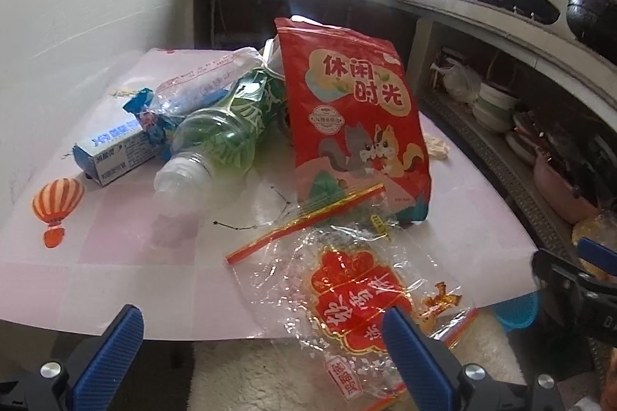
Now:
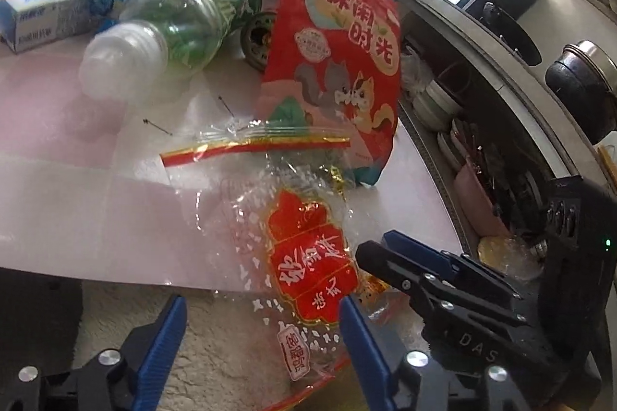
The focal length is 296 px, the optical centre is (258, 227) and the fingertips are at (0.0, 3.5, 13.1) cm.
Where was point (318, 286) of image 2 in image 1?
[371, 320]
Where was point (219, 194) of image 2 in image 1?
[271, 271]
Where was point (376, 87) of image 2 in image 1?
[396, 132]
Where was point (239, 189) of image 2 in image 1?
[288, 262]
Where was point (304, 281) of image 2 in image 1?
[352, 319]
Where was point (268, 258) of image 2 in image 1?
[314, 308]
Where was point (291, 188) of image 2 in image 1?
[335, 247]
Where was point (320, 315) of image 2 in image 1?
[373, 344]
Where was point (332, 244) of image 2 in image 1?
[386, 281]
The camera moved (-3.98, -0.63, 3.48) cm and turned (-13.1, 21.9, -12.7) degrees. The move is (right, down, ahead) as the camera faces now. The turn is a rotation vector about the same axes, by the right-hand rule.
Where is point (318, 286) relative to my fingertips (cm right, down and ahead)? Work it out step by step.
Match in image 1: (371, 320)
Lens distortion: significant, but it mostly cancels in the depth
Corrected for the turn = (371, 320) rotated by (13.1, -21.9, 12.7) degrees = (237, 254)
Parallax in x = 237 - 318 = -81 px
Pixels from centre = 237 - 258 = -21 px
Depth = (focal length × move right - pixels from centre × move ahead) / parallax = (296 × (-3.98) - (-21) × 3.48) / (-81) = (-1178.08 - (-73.08)) / (-81) = -1105 / (-81) = 13.6 cm
Right of the camera = (x - centre x) × depth / focal length = (318 - 258) × 13.6 / 296 = 2.8 cm
Down from the camera = (y - centre y) × depth / focal length = (286 - 227) × 13.6 / 296 = 2.7 cm
From the fingertips = (right, down, depth) - fingertips = (2.8, 2.7, 13.6) - (0.0, 3.5, 13.1) = (2.8, -0.8, 0.5) cm
Between the fingers? maybe
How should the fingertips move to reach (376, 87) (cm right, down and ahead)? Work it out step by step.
Match in image 1: (396, 132)
Lens distortion: significant, but it mostly cancels in the depth
Corrected for the turn = (396, 132) rotated by (13.1, -21.9, 12.7) degrees = (305, 87)
Parallax in x = 305 - 376 = -71 px
Pixels from centre = 305 - 258 = 47 px
Depth = (focal length × move right - pixels from centre × move ahead) / parallax = (296 × (-3.98) - 47 × 3.48) / (-71) = (-1178.08 - 163.56) / (-71) = -1341.64 / (-71) = 18.9 cm
Right of the camera ≈ 8.8 cm
Down from the camera ≈ -10.4 cm
From the fingertips = (right, down, depth) - fingertips = (8.8, -10.4, 18.9) - (0.0, 3.5, 13.1) = (8.8, -13.9, 5.8) cm
Between the fingers? no
